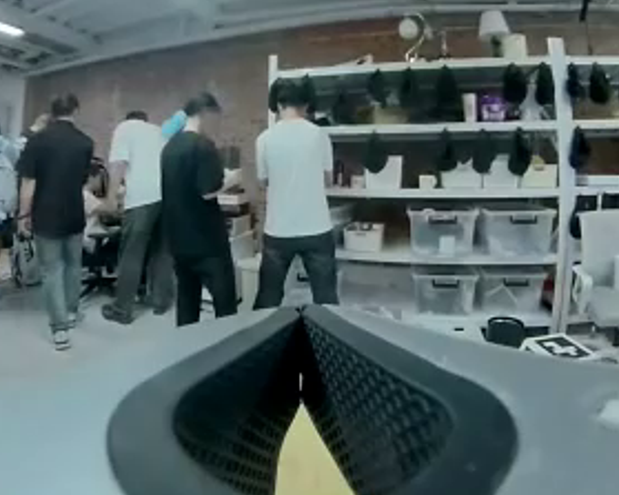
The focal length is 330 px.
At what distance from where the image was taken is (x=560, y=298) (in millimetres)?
2014

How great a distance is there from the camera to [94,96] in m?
3.58

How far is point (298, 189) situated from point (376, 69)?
1.00 meters

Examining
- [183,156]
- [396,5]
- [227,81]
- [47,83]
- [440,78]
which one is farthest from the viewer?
[47,83]

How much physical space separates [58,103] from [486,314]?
3225 mm

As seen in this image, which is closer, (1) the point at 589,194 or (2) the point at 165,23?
(1) the point at 589,194

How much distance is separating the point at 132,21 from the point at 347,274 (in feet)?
12.33

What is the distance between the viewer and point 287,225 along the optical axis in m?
1.92

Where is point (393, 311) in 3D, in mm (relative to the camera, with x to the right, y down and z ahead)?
(573, 454, 2369)

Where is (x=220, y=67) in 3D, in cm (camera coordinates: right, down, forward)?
(-92.5, -178.7, 300.2)

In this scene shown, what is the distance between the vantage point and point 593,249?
1.78 meters

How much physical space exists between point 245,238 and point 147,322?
1.05 metres

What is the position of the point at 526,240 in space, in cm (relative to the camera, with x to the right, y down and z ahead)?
(137.8, 2.6, 198.6)

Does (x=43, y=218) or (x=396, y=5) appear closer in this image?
(x=43, y=218)

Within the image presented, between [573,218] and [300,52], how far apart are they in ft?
8.54

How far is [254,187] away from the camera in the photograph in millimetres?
3141

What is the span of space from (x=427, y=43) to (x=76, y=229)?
116.24 inches

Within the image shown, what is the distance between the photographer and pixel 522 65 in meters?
1.74

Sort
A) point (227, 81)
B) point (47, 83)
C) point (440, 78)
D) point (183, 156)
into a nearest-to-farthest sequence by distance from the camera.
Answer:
point (183, 156), point (440, 78), point (227, 81), point (47, 83)

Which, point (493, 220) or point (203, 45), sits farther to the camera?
point (203, 45)

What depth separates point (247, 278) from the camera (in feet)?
9.30

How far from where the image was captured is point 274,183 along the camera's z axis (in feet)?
6.22

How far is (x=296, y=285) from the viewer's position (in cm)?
245.1
